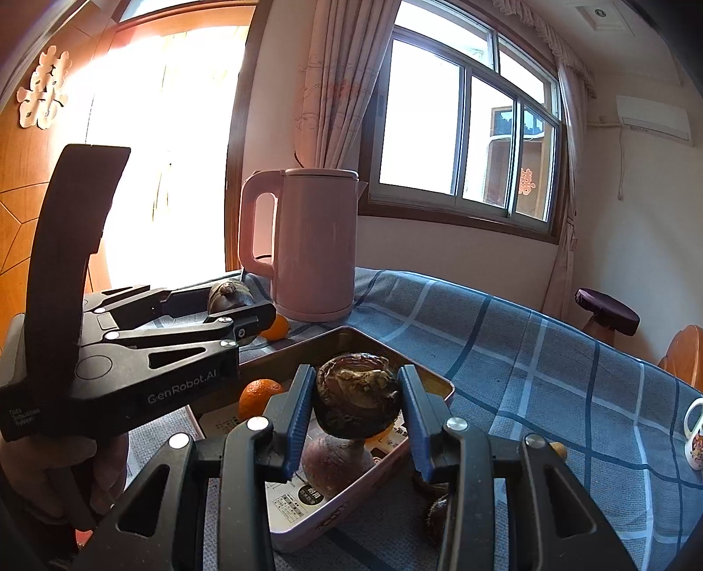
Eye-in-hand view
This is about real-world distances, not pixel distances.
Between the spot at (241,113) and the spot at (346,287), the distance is 91.7 cm.
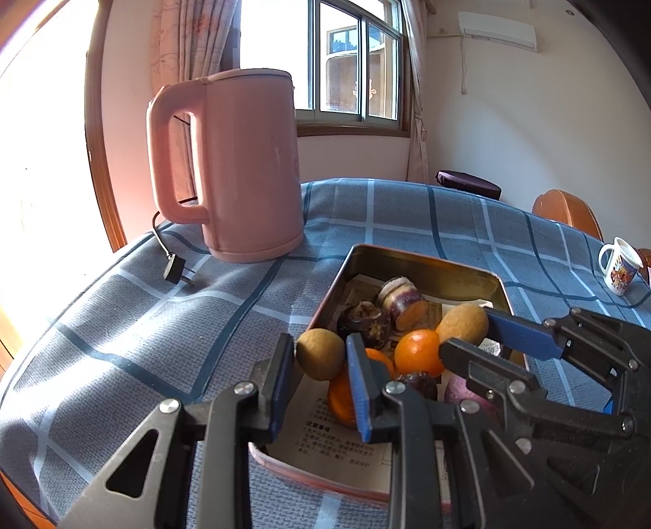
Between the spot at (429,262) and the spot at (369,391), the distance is 17.5 cm.
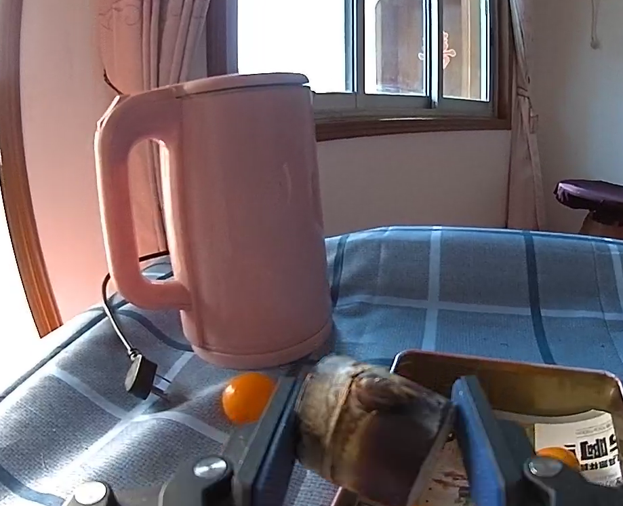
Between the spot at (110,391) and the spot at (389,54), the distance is 165.2 cm.
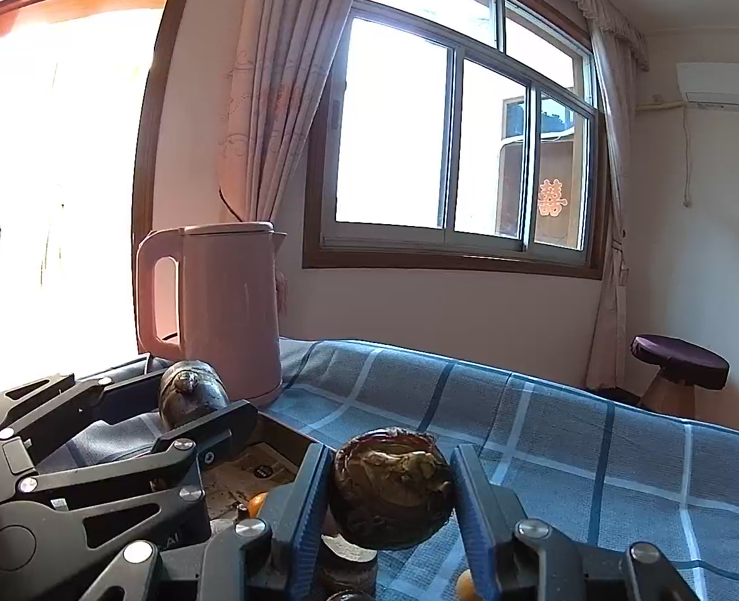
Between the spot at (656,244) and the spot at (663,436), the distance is 230.6 cm.
